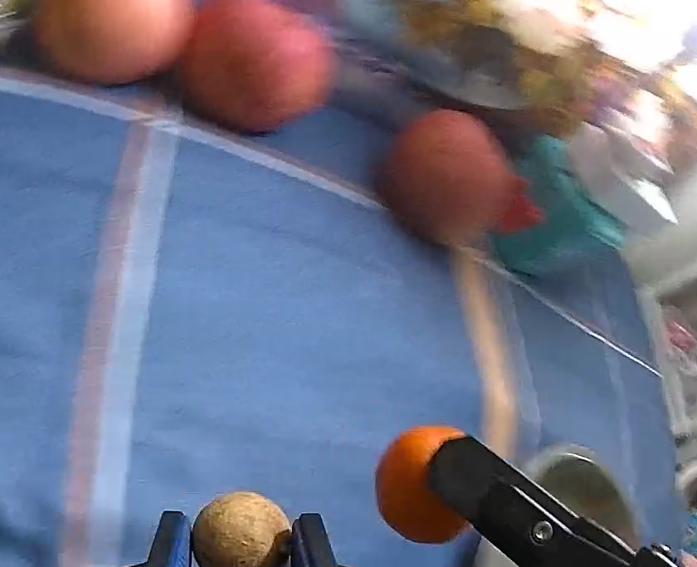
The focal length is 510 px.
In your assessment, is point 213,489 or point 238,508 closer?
point 238,508

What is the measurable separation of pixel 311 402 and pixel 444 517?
3.76 inches

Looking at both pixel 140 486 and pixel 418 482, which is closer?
pixel 418 482

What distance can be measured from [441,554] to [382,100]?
10.93 inches

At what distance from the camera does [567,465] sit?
10.52 inches

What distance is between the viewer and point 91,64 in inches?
7.89

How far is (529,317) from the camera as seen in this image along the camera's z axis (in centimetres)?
35.6

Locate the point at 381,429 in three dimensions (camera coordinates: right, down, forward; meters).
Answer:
(0.016, 0.064, 0.221)

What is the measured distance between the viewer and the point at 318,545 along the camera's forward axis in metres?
0.10

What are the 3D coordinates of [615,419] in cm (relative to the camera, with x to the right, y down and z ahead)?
(24.6, 10.5, 40.5)

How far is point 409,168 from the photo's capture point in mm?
283

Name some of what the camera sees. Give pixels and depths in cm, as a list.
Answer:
- small round tan fruit (241,540): 10.5 cm

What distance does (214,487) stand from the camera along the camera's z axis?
16.4 centimetres

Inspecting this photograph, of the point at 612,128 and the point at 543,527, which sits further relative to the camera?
the point at 612,128

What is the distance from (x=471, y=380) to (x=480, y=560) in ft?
0.33

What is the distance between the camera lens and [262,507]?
0.374 ft

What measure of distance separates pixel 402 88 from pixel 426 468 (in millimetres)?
275

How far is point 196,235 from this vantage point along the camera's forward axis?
20.8 centimetres
